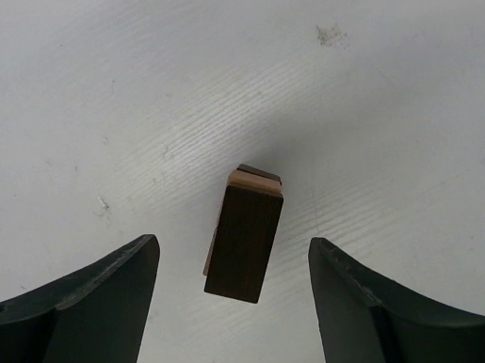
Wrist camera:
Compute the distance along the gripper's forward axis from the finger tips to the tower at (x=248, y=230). 2.7 cm
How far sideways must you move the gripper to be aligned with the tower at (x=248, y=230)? Right: 0.6 cm
